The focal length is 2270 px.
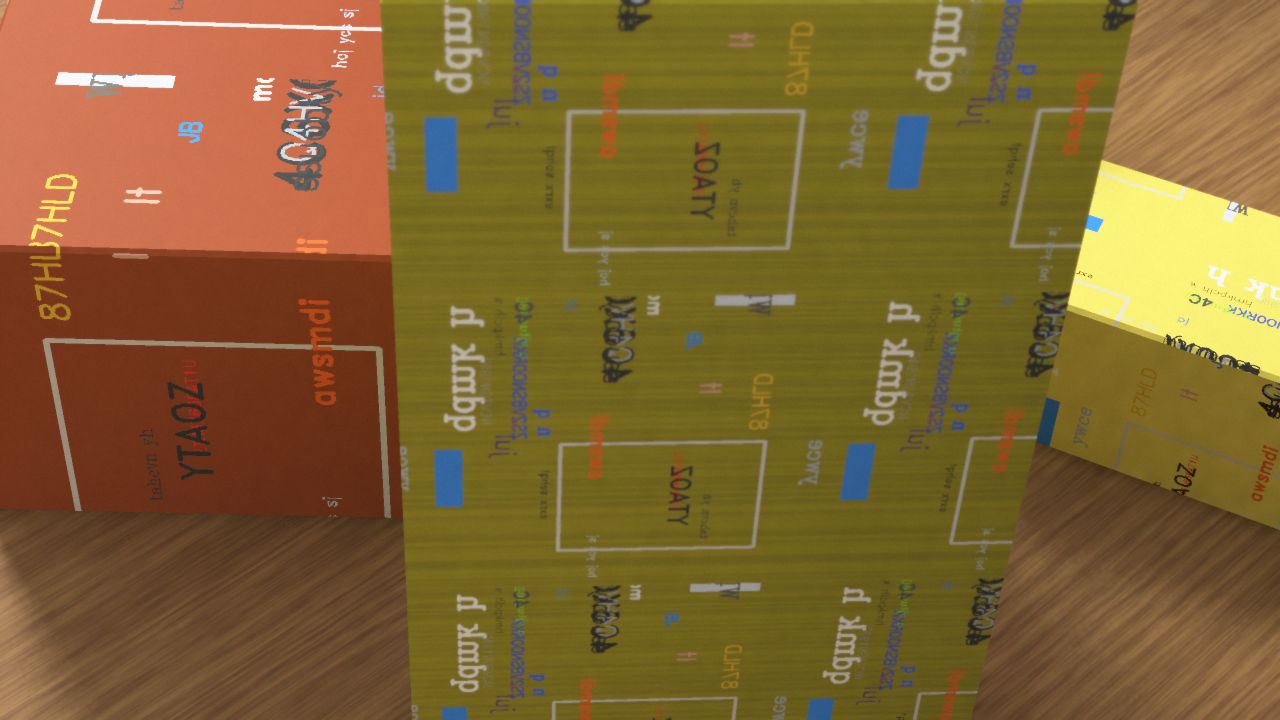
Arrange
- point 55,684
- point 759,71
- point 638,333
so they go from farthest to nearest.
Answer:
point 55,684, point 638,333, point 759,71

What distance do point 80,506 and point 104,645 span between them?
32 mm

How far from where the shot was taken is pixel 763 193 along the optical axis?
0.270 meters

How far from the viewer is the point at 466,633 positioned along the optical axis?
0.323 metres

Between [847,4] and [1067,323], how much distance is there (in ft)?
0.571

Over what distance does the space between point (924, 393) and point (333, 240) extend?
0.120 meters

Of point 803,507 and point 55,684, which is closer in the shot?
point 803,507

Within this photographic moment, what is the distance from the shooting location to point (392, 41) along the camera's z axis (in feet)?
0.824

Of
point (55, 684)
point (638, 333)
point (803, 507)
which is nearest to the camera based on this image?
point (638, 333)

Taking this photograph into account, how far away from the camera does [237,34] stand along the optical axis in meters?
0.413

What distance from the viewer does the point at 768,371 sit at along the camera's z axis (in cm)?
29.0

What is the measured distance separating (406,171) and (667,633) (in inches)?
3.63

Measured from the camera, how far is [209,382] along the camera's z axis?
0.390 m

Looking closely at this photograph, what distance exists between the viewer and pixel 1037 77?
26.0 cm

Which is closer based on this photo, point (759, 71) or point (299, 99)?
point (759, 71)

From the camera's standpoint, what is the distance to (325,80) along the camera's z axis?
404mm

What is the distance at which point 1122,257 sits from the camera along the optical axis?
1.383ft

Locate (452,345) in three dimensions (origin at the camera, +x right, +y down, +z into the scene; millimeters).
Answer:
(-23, -2, 284)

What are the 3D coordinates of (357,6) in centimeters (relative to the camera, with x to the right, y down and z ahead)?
(-5.2, -6.5, 42.1)

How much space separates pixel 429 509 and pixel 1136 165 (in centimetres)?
24.6

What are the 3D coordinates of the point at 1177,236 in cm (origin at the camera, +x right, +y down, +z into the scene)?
(10.1, -2.3, 42.6)

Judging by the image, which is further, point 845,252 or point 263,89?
point 263,89

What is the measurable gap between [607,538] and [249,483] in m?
0.117
